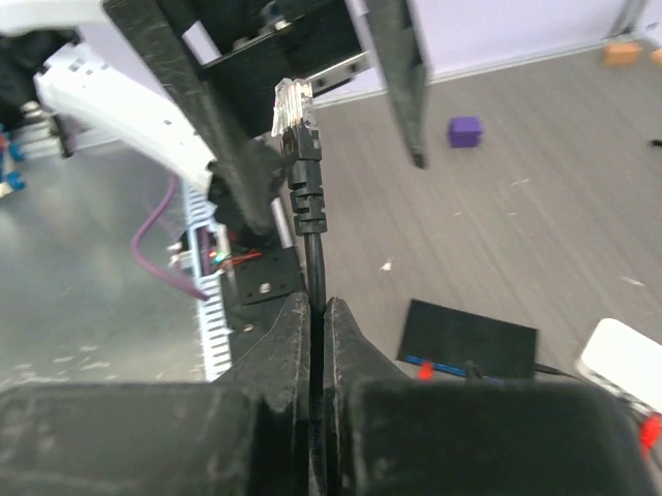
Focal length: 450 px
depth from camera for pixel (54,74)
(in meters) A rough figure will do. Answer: 0.43
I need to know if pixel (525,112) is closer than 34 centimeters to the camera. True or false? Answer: False.
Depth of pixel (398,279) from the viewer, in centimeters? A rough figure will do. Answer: 54
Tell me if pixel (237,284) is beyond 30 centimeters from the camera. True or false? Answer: True.
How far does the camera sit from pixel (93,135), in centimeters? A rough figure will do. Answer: 71
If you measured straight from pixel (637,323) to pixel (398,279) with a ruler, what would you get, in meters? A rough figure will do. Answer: 0.27
